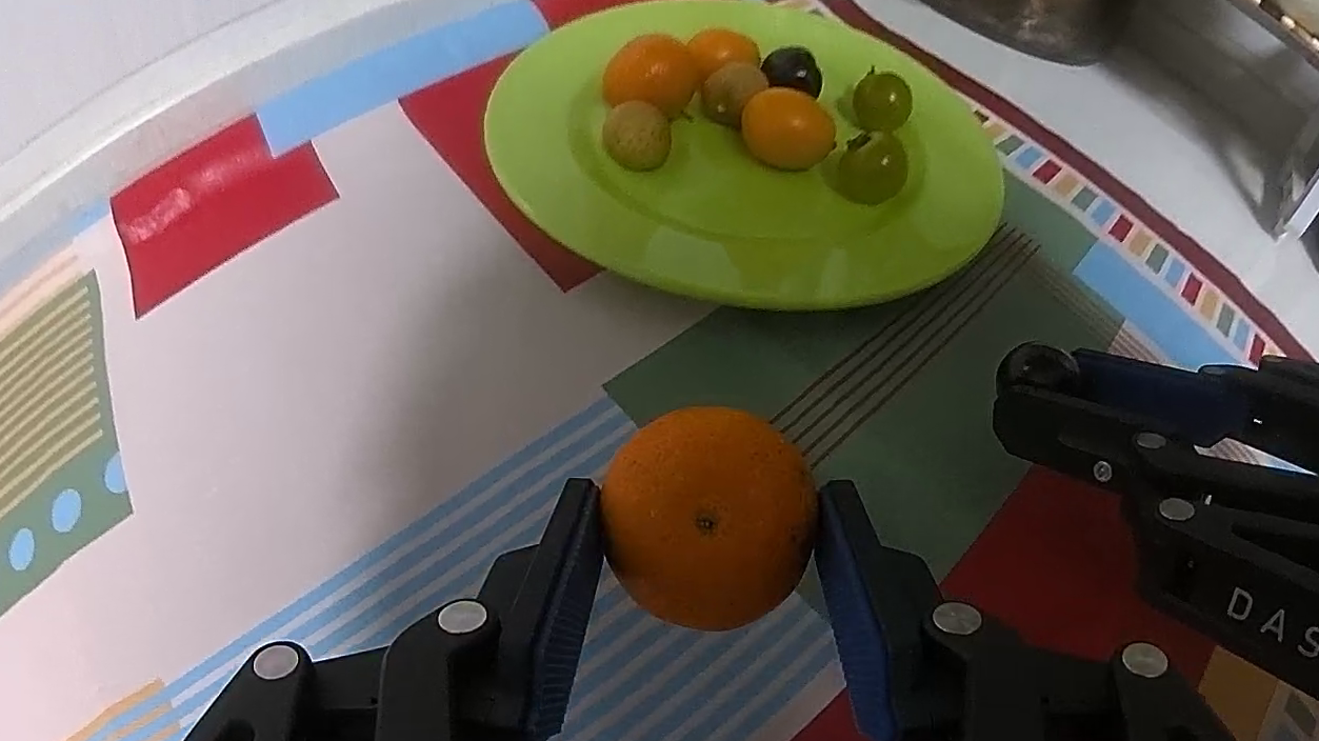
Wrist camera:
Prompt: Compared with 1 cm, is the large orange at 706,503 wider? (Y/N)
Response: Y

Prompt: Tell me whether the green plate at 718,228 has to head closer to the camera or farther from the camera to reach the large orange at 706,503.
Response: closer

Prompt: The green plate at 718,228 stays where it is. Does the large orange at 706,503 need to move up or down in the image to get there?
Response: up

